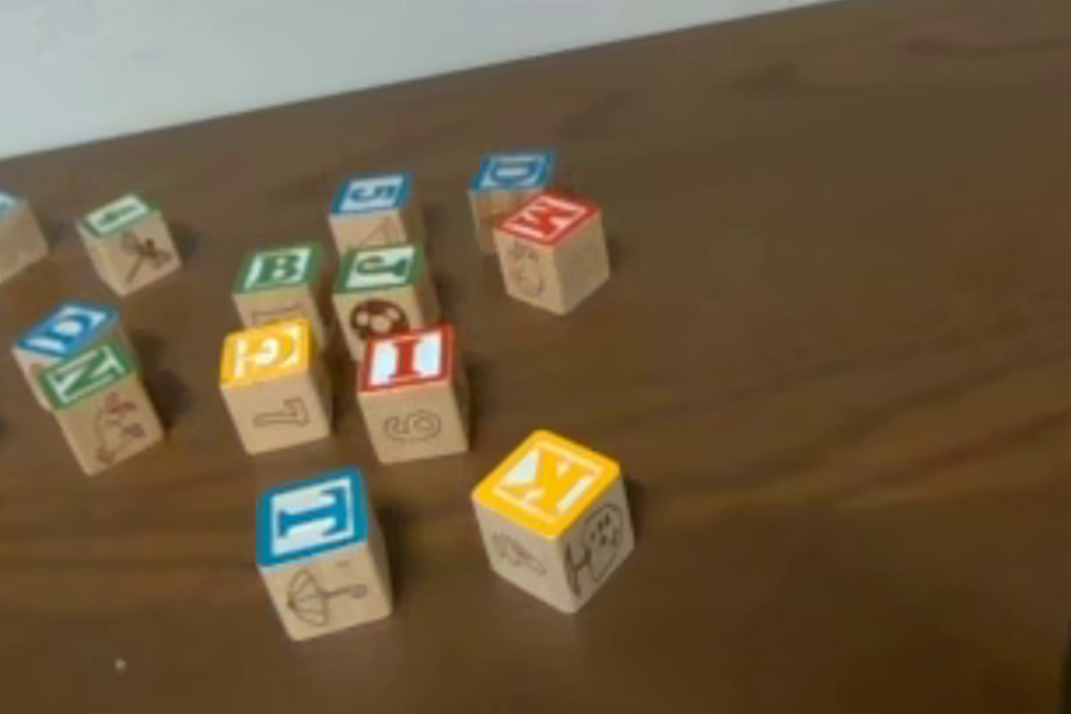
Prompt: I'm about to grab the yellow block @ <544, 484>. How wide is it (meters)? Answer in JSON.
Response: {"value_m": 0.029}

